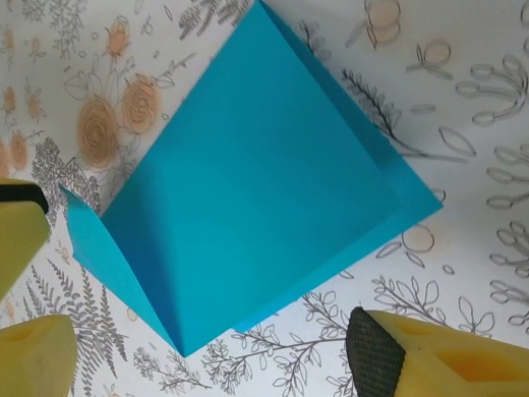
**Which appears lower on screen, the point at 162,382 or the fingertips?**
the point at 162,382

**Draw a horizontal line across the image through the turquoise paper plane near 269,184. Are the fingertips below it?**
yes

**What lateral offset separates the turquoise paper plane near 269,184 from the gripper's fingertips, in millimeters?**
right by 19 mm

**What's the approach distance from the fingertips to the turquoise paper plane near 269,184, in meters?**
0.049 m

